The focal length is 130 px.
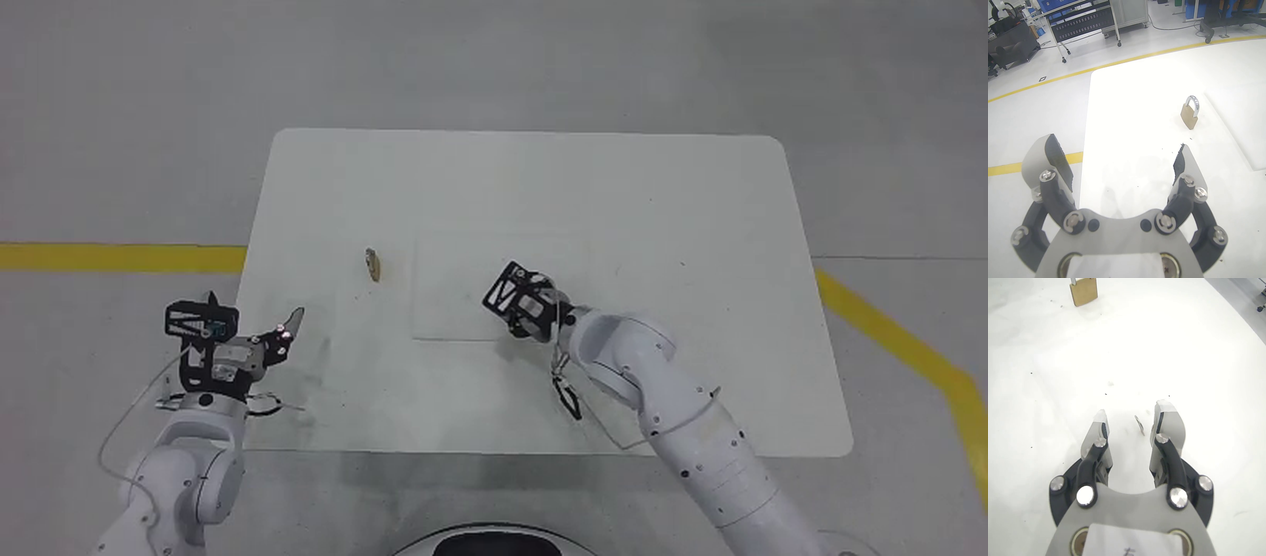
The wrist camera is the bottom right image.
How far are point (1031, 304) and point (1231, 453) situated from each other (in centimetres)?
40.5

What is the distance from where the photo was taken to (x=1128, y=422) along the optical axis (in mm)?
172

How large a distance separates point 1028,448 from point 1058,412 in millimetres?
57

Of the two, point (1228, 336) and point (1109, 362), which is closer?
point (1109, 362)

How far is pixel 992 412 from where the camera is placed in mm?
154

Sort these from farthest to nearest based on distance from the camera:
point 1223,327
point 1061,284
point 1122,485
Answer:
point 1223,327 > point 1061,284 > point 1122,485

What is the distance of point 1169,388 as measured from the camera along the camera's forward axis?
189 millimetres

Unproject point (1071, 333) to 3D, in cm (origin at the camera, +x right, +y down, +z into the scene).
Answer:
(-8.7, -13.1, 18.7)

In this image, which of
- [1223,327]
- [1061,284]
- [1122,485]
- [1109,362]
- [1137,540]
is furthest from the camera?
[1223,327]

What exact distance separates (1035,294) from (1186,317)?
0.282 m

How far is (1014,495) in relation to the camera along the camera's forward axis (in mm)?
143

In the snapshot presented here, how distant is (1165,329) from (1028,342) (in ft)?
0.739

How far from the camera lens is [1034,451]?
0.153 m

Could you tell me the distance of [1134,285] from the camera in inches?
8.92

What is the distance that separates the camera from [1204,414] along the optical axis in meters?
0.188

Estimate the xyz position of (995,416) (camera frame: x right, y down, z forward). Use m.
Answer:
(-0.171, 0.000, 0.153)

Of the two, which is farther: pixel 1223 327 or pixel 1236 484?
pixel 1223 327

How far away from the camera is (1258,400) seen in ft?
0.683

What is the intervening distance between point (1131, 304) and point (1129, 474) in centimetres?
28.6

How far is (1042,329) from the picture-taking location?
0.183m

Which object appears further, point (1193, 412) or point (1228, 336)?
point (1228, 336)

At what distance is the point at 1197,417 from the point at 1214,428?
1.25 inches

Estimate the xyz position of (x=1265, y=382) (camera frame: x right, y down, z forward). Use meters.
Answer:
(0.265, -0.065, 0.219)
